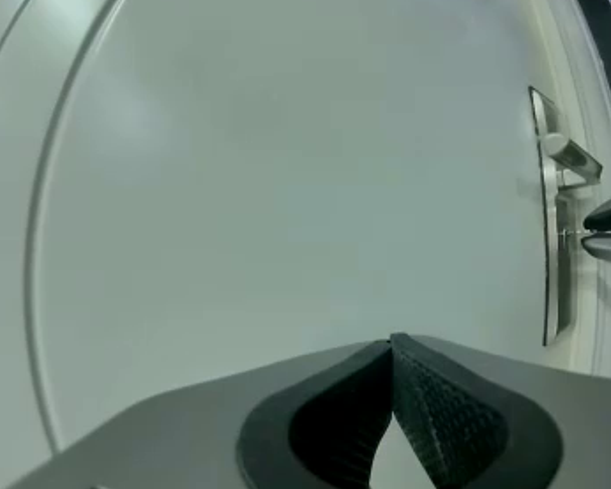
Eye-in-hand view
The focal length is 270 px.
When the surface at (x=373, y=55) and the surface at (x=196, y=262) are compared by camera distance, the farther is the surface at (x=373, y=55).
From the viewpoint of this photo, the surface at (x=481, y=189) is 7.7 inches away.
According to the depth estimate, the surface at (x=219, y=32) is 5.8 inches from the camera.
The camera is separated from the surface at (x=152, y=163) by 5.5 inches.
